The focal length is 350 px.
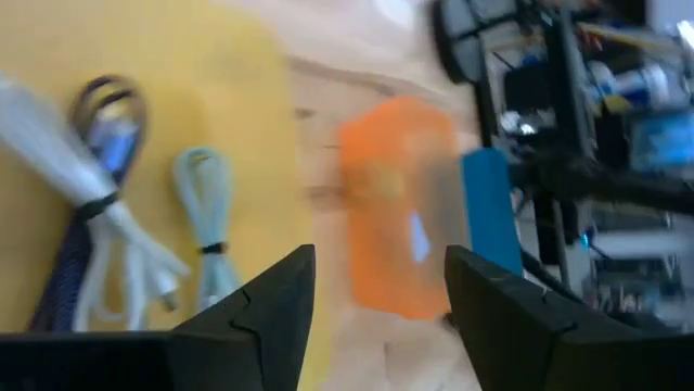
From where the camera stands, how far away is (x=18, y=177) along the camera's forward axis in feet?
0.47

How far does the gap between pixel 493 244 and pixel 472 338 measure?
1.242 ft

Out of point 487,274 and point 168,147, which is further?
point 168,147

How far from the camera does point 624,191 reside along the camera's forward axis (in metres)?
0.49

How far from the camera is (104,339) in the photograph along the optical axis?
34 mm

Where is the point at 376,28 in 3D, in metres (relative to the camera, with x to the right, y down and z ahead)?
(0.033, -0.206, 0.425)

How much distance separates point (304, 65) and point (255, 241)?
0.538ft

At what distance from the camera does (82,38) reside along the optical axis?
160 mm

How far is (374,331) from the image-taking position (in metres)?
0.33

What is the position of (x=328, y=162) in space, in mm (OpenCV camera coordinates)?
(-19, -32, 309)

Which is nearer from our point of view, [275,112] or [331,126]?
[275,112]

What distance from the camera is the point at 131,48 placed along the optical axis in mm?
179

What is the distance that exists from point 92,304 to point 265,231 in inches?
4.14

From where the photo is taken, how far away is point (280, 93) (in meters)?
0.27

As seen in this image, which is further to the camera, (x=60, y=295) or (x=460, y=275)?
(x=60, y=295)

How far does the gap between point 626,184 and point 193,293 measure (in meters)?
0.56

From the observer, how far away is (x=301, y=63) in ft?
0.99
